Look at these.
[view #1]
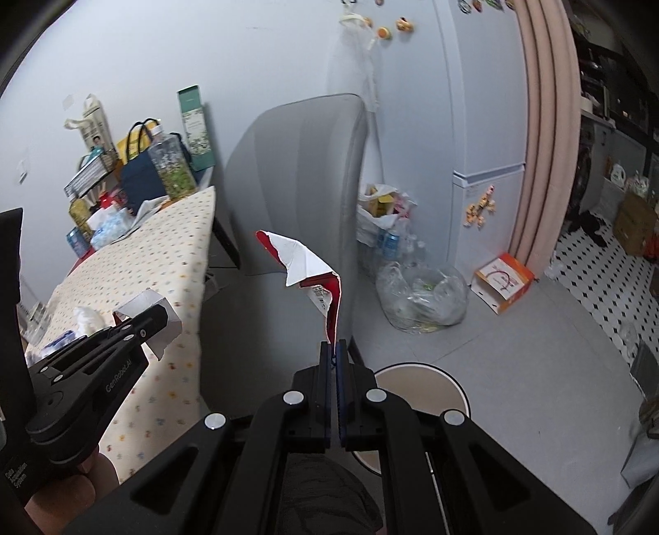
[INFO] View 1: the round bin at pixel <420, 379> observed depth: 50.0 cm
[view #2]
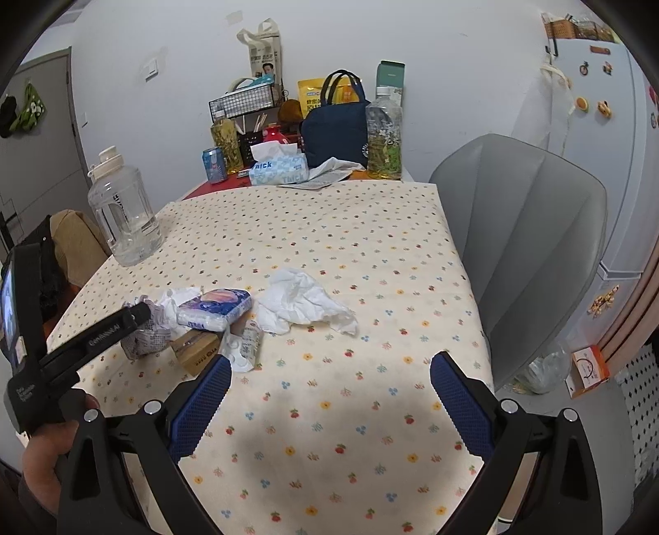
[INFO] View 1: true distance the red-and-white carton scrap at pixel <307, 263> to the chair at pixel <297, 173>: 47.7 cm
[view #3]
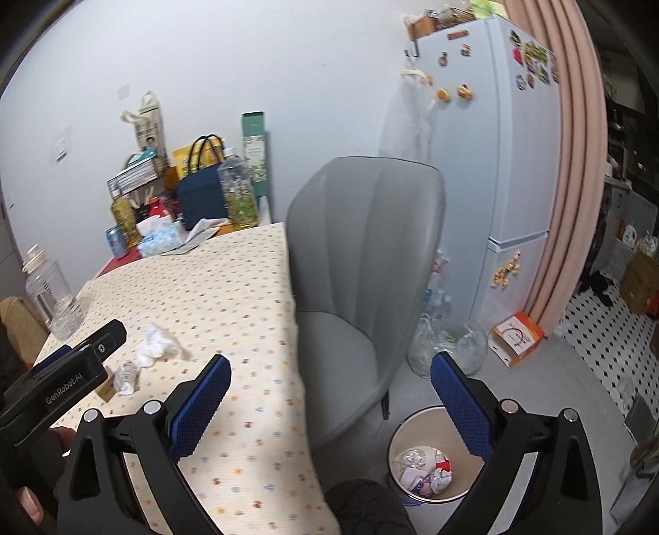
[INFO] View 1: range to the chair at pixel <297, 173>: 53.8 cm
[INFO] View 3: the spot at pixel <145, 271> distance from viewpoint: 53.9 cm
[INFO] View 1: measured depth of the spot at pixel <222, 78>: 68.9 cm
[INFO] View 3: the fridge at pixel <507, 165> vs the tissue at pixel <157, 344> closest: the tissue
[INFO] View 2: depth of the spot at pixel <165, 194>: 109.6 cm
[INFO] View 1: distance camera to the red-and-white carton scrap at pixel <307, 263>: 13.0 cm
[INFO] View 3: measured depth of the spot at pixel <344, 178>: 64.1 cm
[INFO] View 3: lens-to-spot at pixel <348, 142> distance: 99.3 cm
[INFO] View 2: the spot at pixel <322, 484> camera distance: 13.5 cm
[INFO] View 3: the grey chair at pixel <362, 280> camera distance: 65.9 cm
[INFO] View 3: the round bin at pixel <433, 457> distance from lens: 57.5 cm
